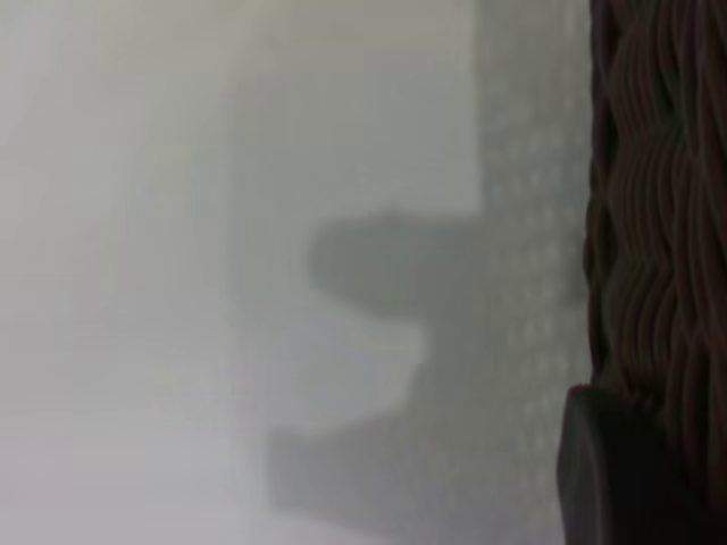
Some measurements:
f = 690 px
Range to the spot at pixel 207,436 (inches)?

9.4 in

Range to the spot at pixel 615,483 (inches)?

3.7 in

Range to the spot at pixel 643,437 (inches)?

4.2 in

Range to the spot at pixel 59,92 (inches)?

9.8 in

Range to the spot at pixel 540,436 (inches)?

8.9 in

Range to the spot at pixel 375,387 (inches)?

9.2 in

